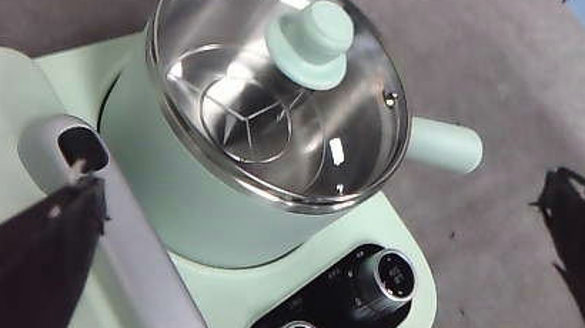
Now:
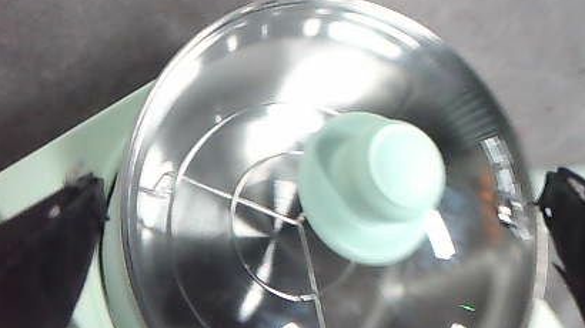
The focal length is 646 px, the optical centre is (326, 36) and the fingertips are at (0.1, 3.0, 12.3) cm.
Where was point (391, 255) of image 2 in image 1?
[322, 84]
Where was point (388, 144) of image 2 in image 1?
[324, 12]
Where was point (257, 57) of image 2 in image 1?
[234, 7]
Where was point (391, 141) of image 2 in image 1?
[325, 11]
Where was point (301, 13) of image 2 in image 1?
out of view
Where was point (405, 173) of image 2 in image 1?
[334, 27]
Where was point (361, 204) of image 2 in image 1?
[306, 48]
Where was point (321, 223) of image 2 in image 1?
[284, 61]
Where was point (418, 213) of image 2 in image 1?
[340, 51]
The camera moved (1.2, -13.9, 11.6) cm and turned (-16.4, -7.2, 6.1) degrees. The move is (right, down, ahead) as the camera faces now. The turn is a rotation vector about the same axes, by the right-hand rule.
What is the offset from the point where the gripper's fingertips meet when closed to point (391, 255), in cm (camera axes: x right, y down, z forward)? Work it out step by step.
Match in image 1: (322, 84)
Lens distortion: small
With the camera's turn undone = (322, 84) rotated by (16.4, 7.2, -6.1) degrees = (400, -108)
Shift in y = -108 - 255 = -363 px
Pixels from centre = -108 - 36 = -144 px
Depth = (focal length × move down - pixels from centre × move ahead) / shift = (646 × (-13.9) - (-144) × 11.6) / (-363) = (-8979.4 - (-1670.4)) / (-363) = -7309 / (-363) = 20.1 cm
Right of the camera = (x - centre x) × depth / focal length = (391 - 326) × 20.1 / 646 = 2.0 cm
Down from the camera = (y - centre y) × depth / focal length = (255 - 36) × 20.1 / 646 = 6.8 cm
Offset = (right, down, depth) - fingertips = (2.0, 6.8, 20.1) - (0.1, 3.0, 12.3) = (1.9, 3.8, 7.8) cm
Between the fingers? no
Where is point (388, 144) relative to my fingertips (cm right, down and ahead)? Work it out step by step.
Match in image 1: (324, 12)
Lens distortion: small
With the camera's turn undone = (324, 12) rotated by (16.4, 7.2, -6.1) degrees = (395, -185)
Shift in y = -185 - 144 = -329 px
Pixels from centre = -185 - 36 = -221 px
Depth = (focal length × move down - pixels from centre × move ahead) / shift = (646 × (-13.9) - (-221) × 11.6) / (-329) = (-8979.4 - (-2563.6)) / (-329) = -6415.8 / (-329) = 19.5 cm
Right of the camera = (x - centre x) × depth / focal length = (388 - 326) × 19.5 / 646 = 1.9 cm
Down from the camera = (y - centre y) × depth / focal length = (144 - 36) × 19.5 / 646 = 3.3 cm
Offset = (right, down, depth) - fingertips = (1.9, 3.3, 19.5) - (0.1, 3.0, 12.3) = (1.8, 0.3, 7.2) cm
Between the fingers? no
